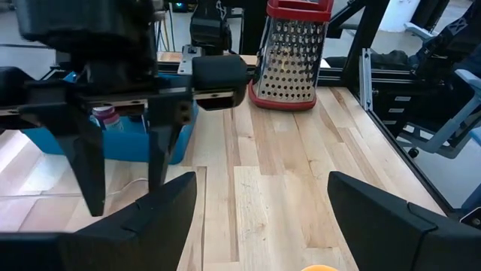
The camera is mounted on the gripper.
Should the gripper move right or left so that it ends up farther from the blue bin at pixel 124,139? right
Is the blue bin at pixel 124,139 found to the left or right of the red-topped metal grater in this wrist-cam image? left
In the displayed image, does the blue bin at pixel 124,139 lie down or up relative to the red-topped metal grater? down
